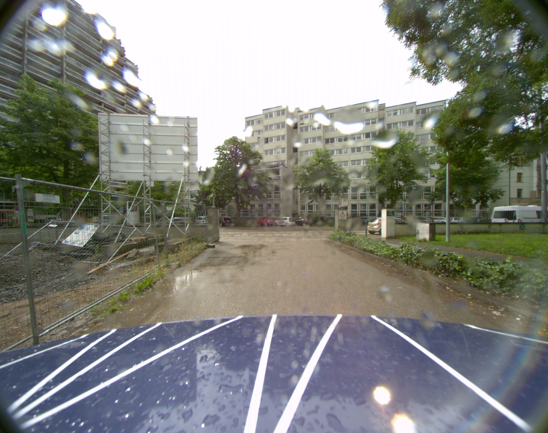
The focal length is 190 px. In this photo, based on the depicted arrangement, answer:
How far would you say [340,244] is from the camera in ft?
29.8

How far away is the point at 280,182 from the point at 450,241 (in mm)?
31048

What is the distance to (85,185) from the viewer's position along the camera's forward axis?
14.2 metres

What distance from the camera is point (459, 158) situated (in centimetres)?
572

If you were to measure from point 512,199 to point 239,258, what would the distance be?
207 feet

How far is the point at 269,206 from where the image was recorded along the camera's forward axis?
45604 mm

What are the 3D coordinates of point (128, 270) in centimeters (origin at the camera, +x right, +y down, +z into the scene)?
(-484, 172, 637)

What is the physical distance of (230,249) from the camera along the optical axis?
30.9 feet

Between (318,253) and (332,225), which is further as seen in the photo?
(332,225)

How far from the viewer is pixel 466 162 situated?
6.06 m

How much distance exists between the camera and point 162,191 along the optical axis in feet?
95.5

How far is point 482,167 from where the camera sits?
5.61 metres

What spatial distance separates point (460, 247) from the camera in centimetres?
796

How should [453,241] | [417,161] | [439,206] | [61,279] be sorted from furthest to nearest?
1. [439,206]
2. [417,161]
3. [453,241]
4. [61,279]

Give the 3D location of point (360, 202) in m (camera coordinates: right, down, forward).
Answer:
(18.23, -3.48, 41.18)

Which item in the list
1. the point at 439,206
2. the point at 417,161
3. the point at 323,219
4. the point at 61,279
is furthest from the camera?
the point at 439,206

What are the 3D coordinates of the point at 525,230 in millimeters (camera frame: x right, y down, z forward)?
(16089, 764, 12370)

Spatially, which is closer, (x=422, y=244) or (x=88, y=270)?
(x=88, y=270)

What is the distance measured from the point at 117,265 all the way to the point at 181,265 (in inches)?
115

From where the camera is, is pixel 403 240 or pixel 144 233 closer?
pixel 144 233

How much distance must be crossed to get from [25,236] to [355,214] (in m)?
43.9

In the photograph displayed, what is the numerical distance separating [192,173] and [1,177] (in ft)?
116

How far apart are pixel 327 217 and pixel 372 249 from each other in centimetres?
3439
